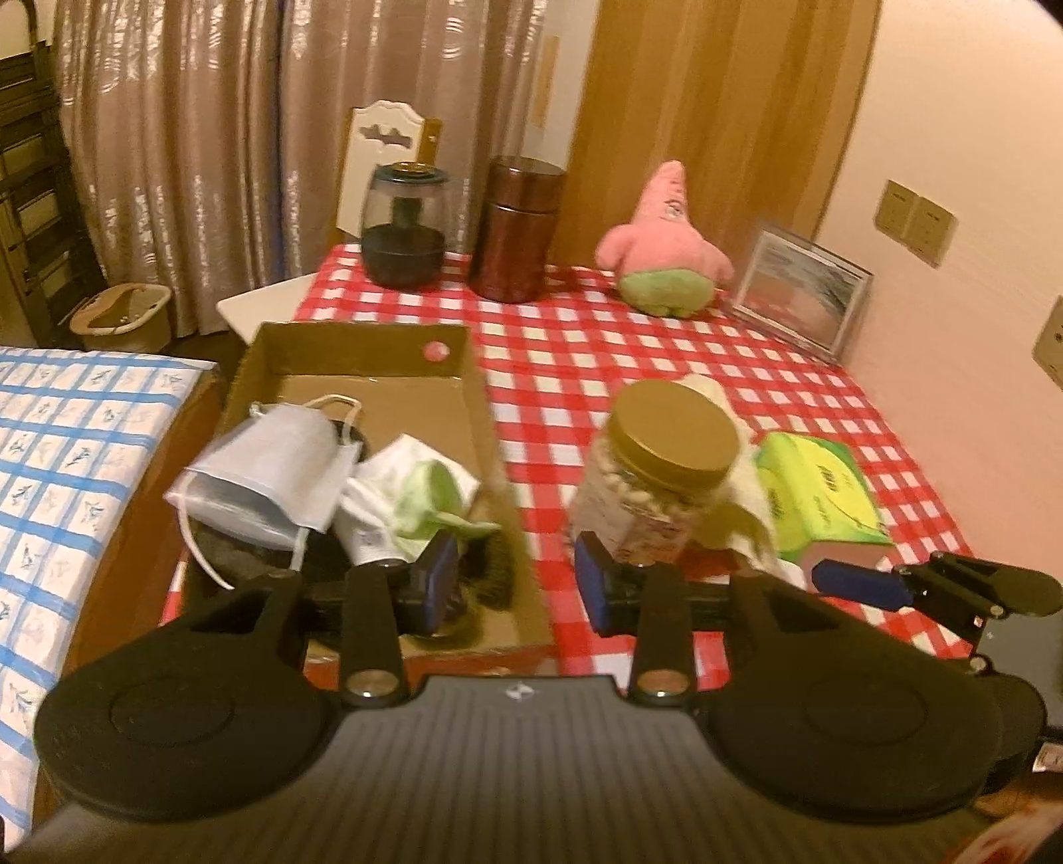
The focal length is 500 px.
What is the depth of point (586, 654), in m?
0.320
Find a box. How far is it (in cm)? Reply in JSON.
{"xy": [415, 379], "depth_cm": 51.6}
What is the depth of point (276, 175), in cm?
139.4
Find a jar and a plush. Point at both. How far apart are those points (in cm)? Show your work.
Jar: pixel (666, 448), depth ≈ 29.4 cm
Plush: pixel (670, 271), depth ≈ 67.1 cm
Offset in the image plane ≈ 26.5 cm
Depth offset = 67.1 - 29.4 = 37.7 cm
Total distance = √(offset in the image plane² + depth offset²) = √(26.5² + 37.7²) = 46.1 cm
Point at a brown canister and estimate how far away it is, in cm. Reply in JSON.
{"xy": [522, 202], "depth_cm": 61.1}
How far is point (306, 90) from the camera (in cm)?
121.6
